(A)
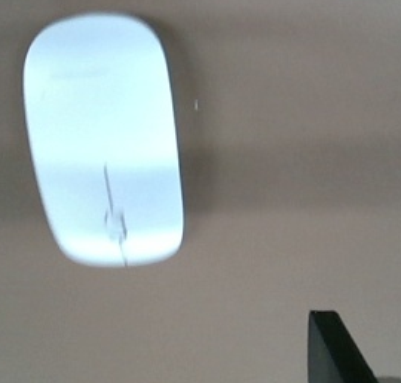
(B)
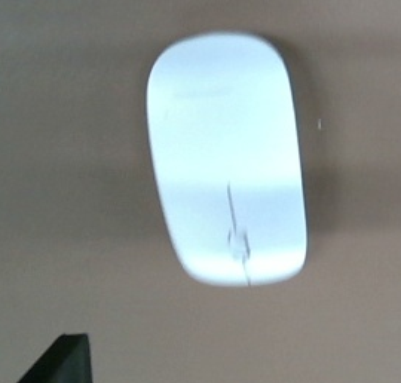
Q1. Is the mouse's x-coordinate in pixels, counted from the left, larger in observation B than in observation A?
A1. yes

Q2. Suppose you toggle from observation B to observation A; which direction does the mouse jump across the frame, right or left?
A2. left

